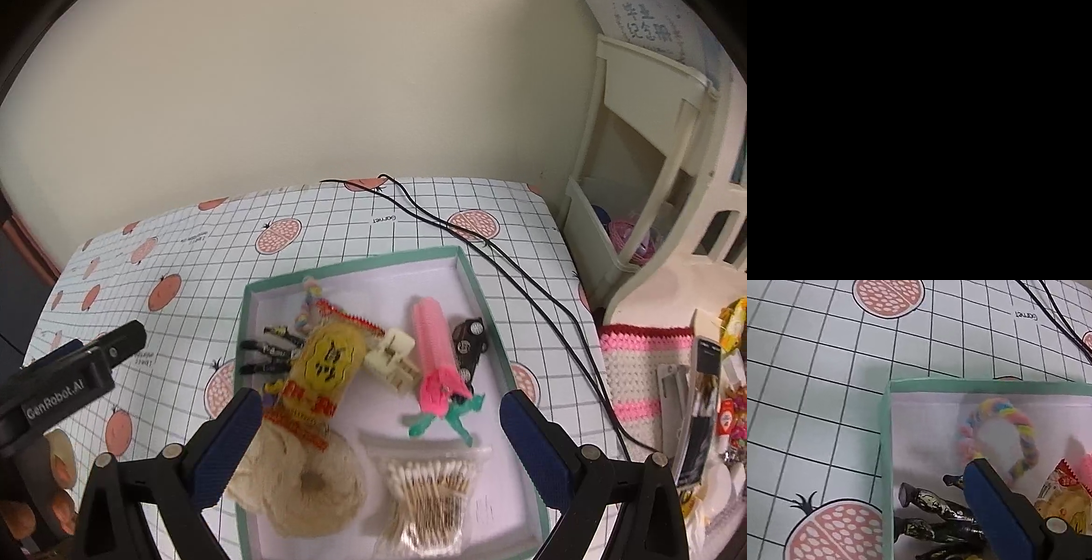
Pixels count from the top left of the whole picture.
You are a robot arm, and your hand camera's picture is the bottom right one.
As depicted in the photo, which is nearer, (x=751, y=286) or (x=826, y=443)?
(x=826, y=443)

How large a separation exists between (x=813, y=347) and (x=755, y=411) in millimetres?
66

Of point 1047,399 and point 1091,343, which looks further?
point 1091,343

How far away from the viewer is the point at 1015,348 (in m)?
0.27

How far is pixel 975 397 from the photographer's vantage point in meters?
0.22

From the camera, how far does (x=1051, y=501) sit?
0.16m

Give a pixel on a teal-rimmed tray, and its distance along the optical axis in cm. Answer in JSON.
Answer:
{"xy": [885, 433], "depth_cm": 18.2}

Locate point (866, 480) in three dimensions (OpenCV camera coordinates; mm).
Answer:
(-33, 39, 194)

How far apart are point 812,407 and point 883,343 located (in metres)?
0.08

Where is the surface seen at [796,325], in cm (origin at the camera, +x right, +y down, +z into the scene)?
(-9.4, -7.3, 21.7)

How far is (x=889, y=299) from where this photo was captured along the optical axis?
251 mm

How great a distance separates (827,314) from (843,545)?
0.570 feet

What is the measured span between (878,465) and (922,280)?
0.583 ft

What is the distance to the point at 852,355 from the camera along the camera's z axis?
0.22 meters

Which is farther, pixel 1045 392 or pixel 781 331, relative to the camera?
pixel 1045 392

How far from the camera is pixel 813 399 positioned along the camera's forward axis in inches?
7.92

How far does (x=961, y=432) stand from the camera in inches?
8.73

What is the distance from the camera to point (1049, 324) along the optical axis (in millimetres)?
302
